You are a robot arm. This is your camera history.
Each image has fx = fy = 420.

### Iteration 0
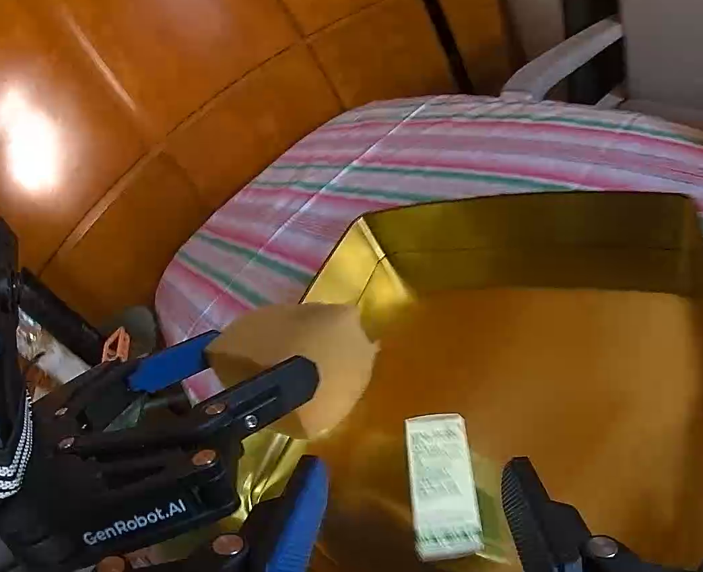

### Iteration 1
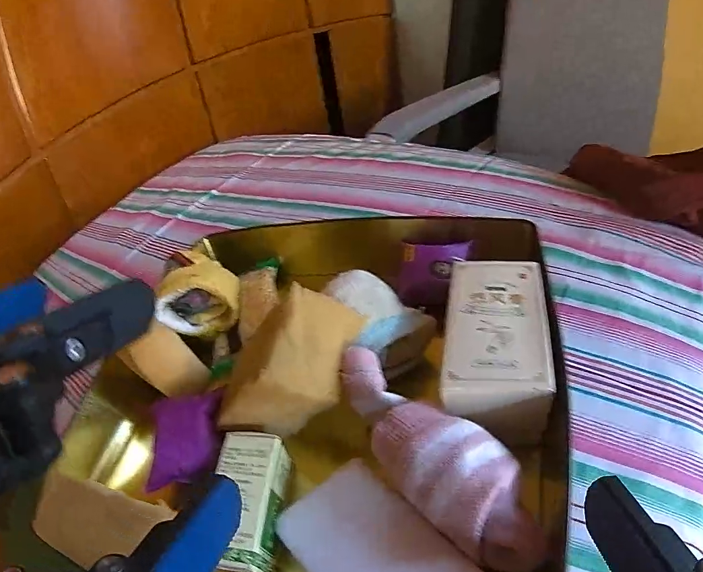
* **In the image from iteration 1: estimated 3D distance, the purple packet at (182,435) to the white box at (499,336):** 17.9 cm.
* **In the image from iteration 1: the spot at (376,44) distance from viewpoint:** 122.0 cm.
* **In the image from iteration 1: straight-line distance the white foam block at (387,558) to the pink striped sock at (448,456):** 5.5 cm.
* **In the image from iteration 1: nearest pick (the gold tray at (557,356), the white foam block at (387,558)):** The white foam block.
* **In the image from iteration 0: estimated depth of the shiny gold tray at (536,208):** 28.1 cm.
